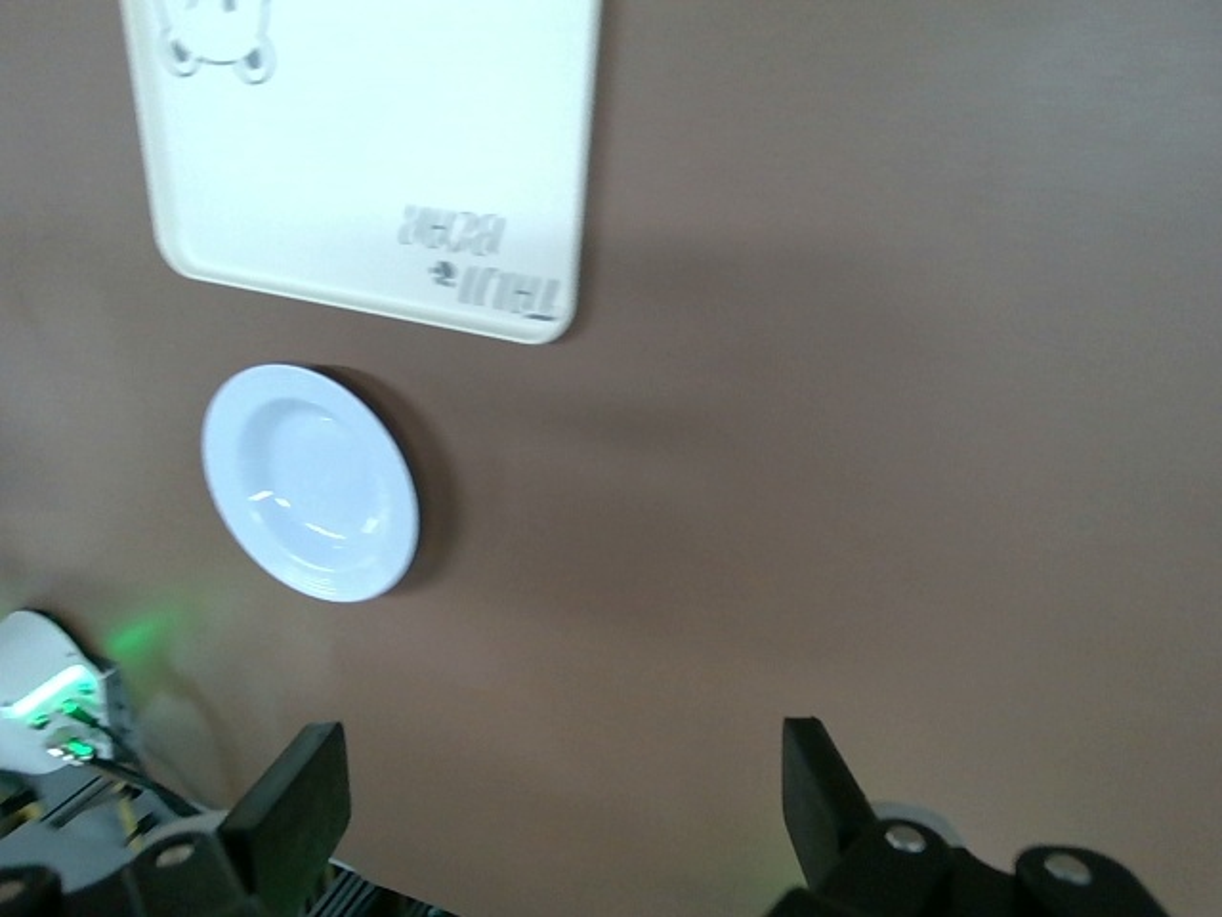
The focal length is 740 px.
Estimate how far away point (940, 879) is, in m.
0.096
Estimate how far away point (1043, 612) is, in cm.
48.6
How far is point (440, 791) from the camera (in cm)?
76.4
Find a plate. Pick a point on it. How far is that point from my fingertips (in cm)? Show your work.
Where the fingertips would meet: pixel (566, 730), depth ≈ 16.4 cm
Plate: pixel (308, 476), depth ≈ 65.1 cm
Ahead = object depth - fingertip depth = 65.1 - 16.4 = 48.7 cm
Right of the fingertips ≈ -26.1 cm
Down from the fingertips ≈ -4.6 cm
Straight-line distance = √(ahead² + right² + down²) = √(48.7² + (-26.1)² + (-4.6)²) = 55.4 cm
